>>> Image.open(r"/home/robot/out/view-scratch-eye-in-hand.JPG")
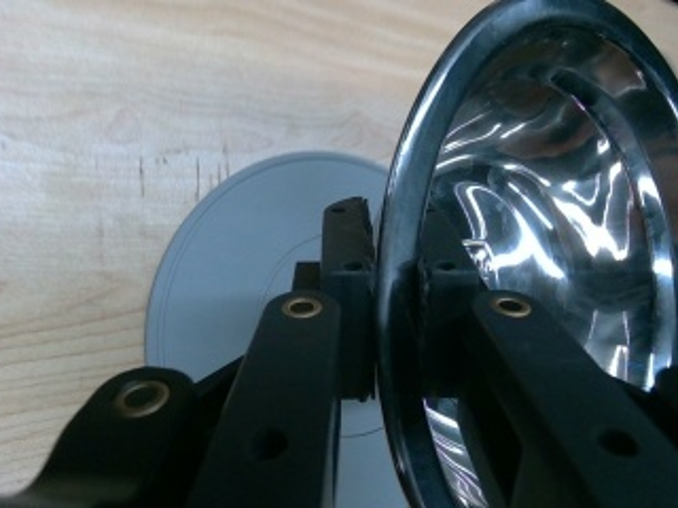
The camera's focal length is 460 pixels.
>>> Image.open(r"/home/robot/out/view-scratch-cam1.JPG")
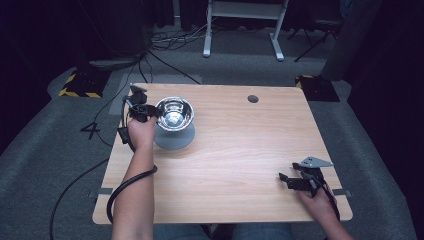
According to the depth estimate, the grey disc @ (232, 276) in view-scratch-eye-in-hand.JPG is 177 mm from the camera.
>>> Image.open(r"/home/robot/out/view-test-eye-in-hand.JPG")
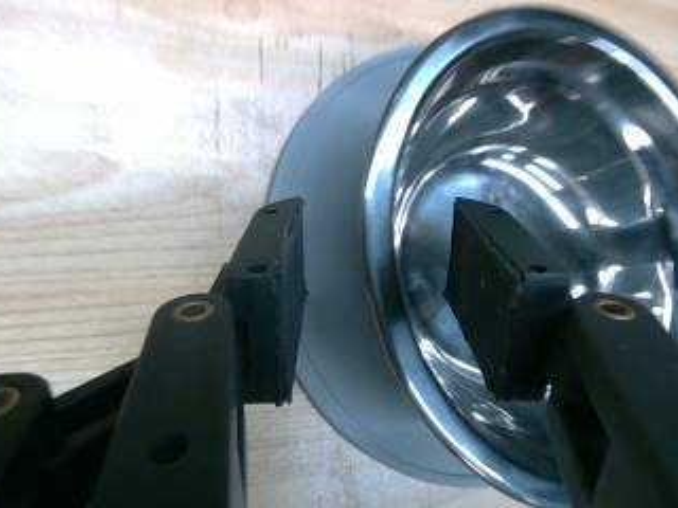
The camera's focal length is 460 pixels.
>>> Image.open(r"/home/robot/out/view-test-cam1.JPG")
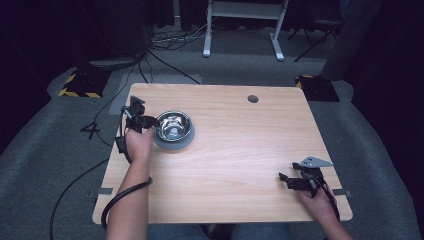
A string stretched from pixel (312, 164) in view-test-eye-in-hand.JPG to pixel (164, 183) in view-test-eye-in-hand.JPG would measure 46 mm.
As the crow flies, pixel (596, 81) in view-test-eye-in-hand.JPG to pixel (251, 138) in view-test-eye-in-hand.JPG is 113 mm.
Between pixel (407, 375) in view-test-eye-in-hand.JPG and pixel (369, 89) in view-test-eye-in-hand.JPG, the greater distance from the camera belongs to pixel (369, 89) in view-test-eye-in-hand.JPG.
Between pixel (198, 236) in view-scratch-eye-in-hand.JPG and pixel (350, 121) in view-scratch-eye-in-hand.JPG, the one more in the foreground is pixel (198, 236) in view-scratch-eye-in-hand.JPG.
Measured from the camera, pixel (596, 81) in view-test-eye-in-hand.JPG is 145 mm away.
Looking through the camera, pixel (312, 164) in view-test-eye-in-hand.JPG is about 151 mm away.
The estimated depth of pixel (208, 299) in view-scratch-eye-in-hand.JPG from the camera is 171 mm.
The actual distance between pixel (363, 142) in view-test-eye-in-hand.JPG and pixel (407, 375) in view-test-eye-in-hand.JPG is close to 87 mm.
